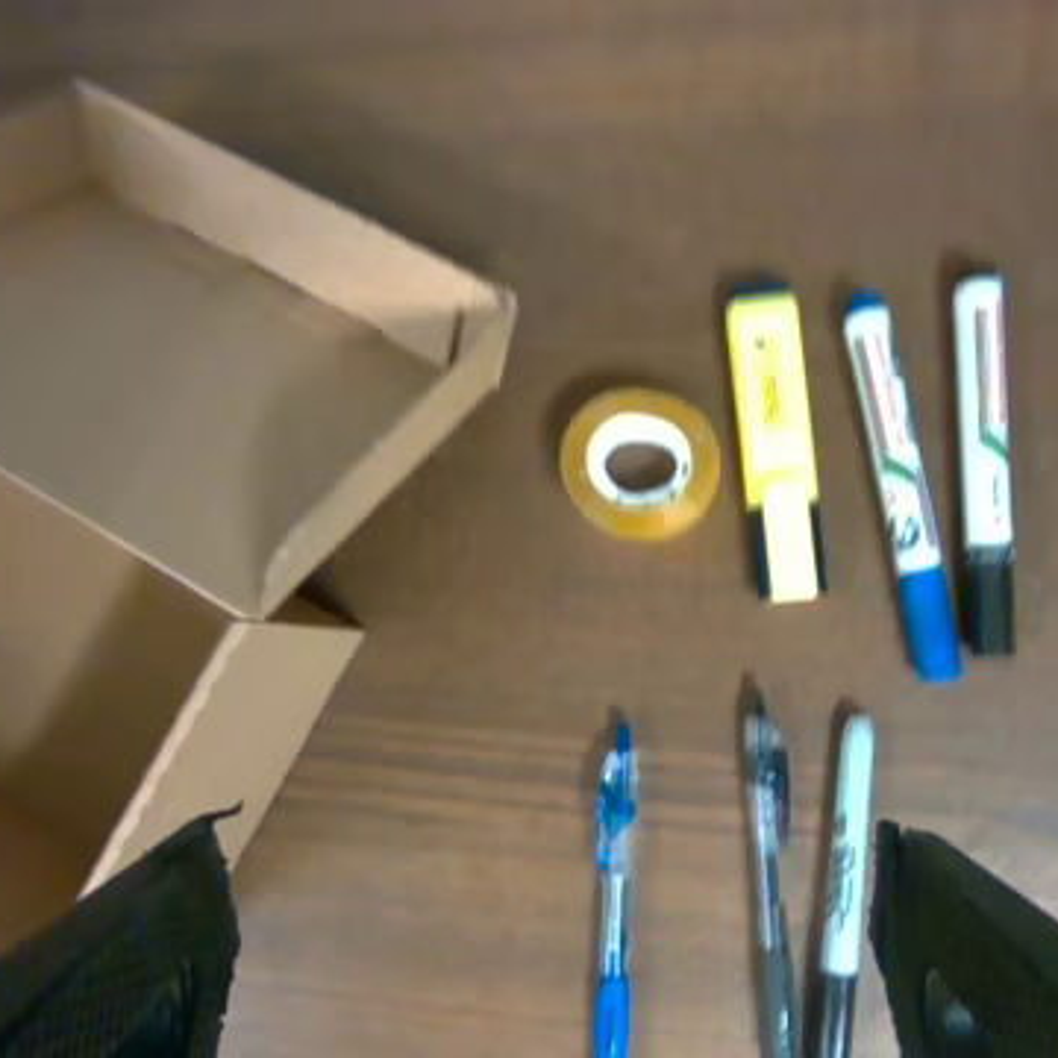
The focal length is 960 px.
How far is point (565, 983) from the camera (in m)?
0.34
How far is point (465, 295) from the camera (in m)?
0.34
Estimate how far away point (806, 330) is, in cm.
35.7
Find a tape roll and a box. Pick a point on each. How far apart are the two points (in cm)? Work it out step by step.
Tape roll: pixel (633, 415), depth ≈ 34.4 cm
Box: pixel (116, 368), depth ≈ 32.3 cm
Difference across the image ≈ 17.8 cm
Depth difference = 34.4 − 32.3 = 2.1 cm
Straight-line distance = √(difference across the image² + depth difference²) = √(17.8² + 2.1²) = 17.9 cm
